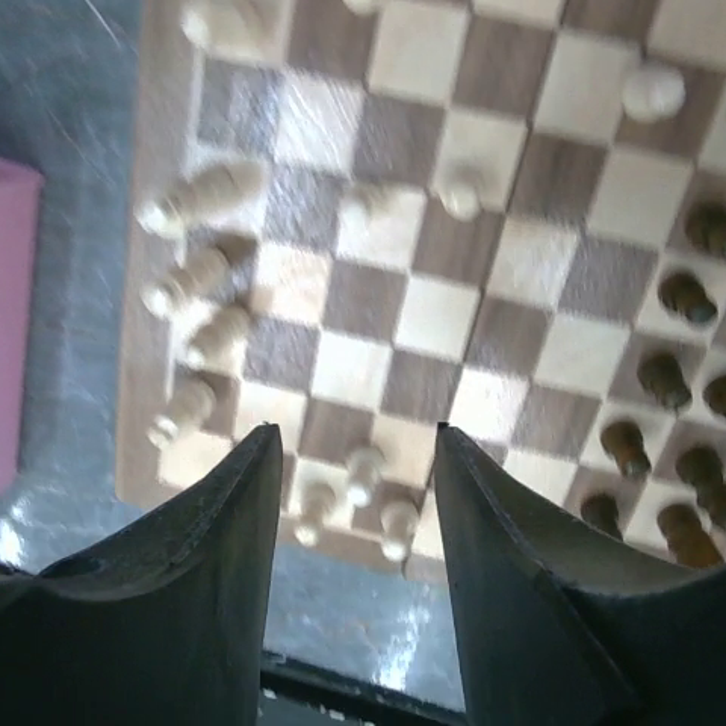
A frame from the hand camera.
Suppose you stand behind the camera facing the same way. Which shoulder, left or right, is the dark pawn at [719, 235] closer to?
Right.
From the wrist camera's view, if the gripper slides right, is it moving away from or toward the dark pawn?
Toward.
